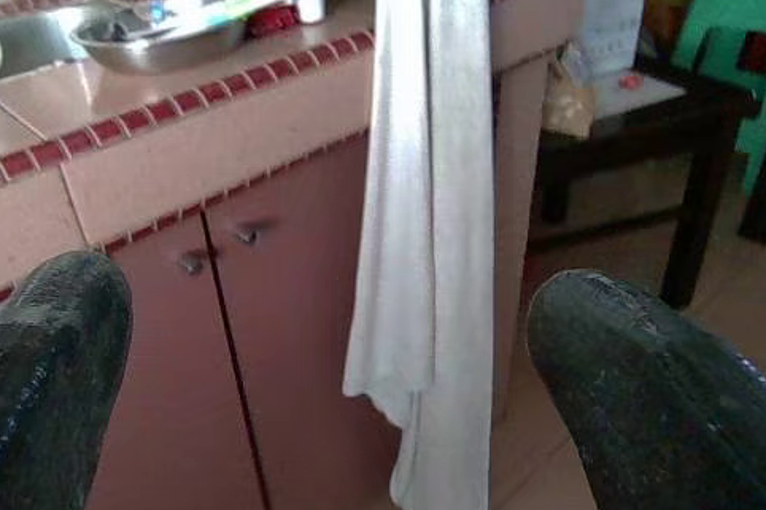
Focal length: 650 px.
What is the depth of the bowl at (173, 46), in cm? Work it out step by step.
Physical span ≈ 11.2 cm
Opposite edges: (81, 45), (235, 47)
Apparent span = sqrt((235 - 81)^2 + (47 - 45)^2) = 154 px
Distance = focal length * physical span / apparent span = 650 * 11.2 / 154 = 47.3 cm
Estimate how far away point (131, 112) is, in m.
0.42
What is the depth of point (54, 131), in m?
0.41
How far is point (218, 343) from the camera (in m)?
0.59
